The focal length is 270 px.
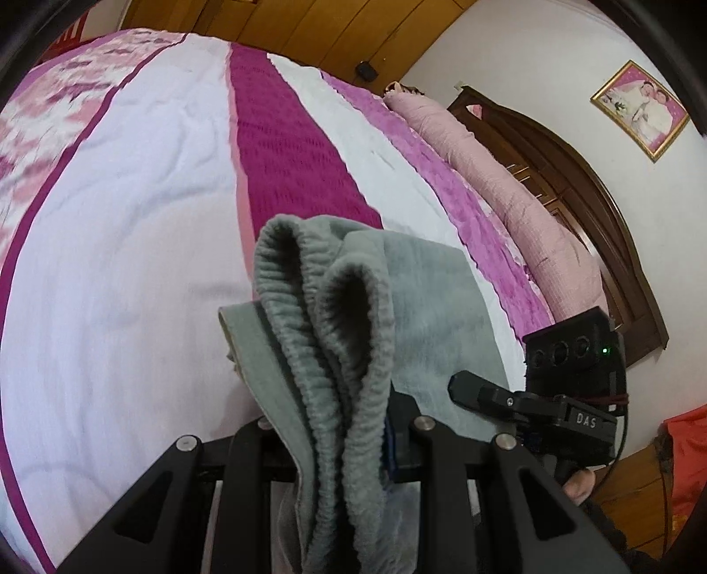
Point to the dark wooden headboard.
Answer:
[587, 186]

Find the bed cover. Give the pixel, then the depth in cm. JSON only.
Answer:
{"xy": [132, 220], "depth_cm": 16.2}

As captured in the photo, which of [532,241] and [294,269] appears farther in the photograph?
[532,241]

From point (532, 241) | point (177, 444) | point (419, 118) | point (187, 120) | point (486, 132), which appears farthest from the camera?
point (486, 132)

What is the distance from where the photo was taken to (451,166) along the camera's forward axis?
1014mm

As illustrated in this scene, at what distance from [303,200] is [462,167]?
3.247ft

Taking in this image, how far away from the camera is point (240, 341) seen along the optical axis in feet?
0.267

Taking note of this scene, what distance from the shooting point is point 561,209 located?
1.005 meters

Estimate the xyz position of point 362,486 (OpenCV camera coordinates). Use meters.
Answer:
(0.006, 0.057, 0.069)

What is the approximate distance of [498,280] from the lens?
0.561 m

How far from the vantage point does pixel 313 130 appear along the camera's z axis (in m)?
0.434

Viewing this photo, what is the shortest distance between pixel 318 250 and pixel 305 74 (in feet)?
3.563

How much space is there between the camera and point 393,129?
0.814m

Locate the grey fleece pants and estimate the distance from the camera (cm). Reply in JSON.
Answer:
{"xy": [353, 335], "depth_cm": 8.8}

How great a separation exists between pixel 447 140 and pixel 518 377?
3.606 ft

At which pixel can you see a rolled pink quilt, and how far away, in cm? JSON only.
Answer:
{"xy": [499, 176], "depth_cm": 90.2}

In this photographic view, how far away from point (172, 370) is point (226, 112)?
0.387 m

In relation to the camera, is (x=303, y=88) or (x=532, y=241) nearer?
(x=303, y=88)

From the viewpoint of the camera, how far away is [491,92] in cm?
131.5

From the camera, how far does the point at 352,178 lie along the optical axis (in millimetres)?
398

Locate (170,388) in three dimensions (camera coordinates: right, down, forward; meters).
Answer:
(-0.101, 0.052, 0.131)
